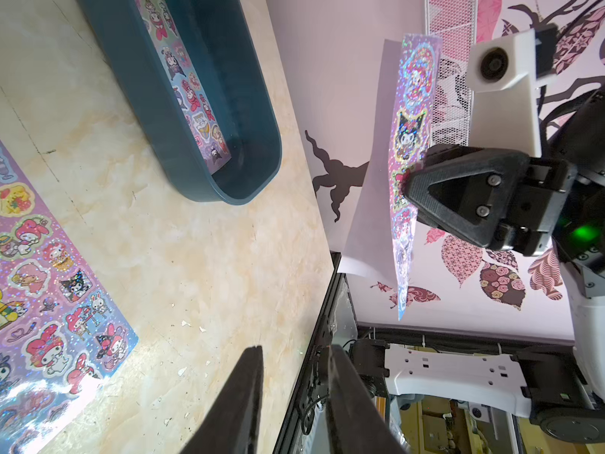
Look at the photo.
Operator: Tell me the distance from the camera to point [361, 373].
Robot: 461 millimeters.
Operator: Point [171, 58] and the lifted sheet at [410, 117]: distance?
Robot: 253 millimeters.
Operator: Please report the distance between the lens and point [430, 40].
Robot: 137 millimeters.
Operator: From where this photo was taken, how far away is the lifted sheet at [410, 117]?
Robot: 152 millimeters.
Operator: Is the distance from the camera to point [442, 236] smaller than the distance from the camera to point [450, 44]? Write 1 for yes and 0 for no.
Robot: 0
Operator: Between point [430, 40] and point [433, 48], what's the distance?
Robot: 5 millimeters.
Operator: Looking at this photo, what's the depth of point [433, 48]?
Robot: 141 millimeters.
